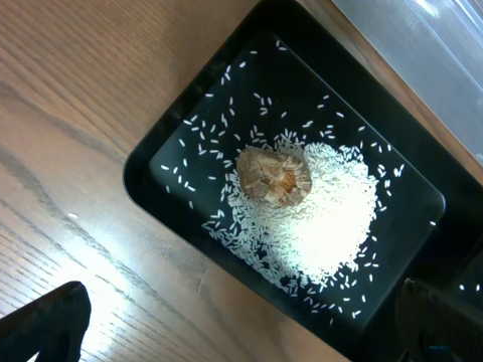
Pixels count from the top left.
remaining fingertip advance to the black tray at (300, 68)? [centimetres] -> 22.7
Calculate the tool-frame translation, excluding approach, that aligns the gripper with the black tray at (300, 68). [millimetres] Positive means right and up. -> [+49, +35]
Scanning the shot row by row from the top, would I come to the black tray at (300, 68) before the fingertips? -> yes
